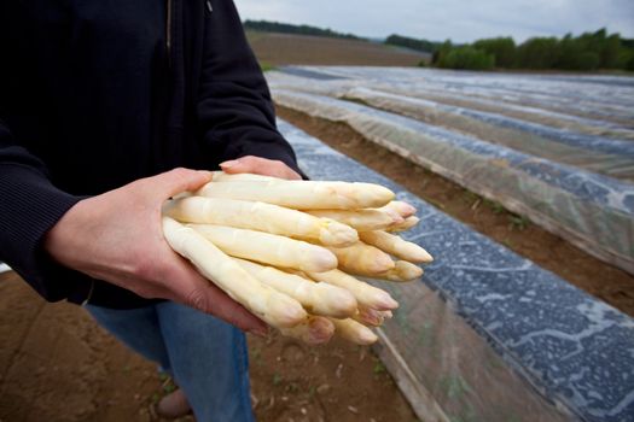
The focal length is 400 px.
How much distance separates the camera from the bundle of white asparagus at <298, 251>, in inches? It's roughly 11 in from the lens.
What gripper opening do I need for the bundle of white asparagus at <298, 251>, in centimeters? I'd say 12 cm.
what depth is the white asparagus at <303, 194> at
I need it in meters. Maybe 0.32 m.
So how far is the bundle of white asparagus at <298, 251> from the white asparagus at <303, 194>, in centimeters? About 5 cm apart.
